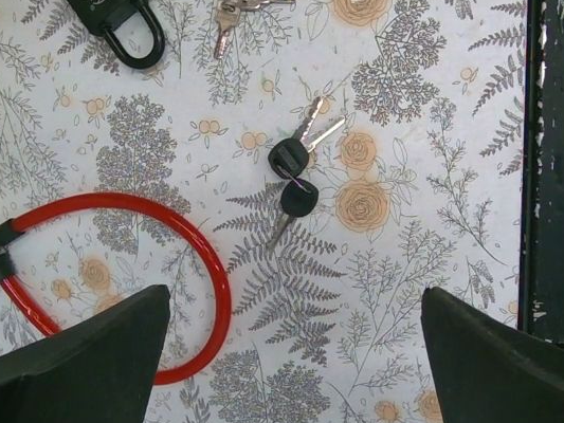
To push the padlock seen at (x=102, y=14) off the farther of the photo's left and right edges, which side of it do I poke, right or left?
left
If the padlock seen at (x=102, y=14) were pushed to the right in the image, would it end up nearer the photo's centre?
yes
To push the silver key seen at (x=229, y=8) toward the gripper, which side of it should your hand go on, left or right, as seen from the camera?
left
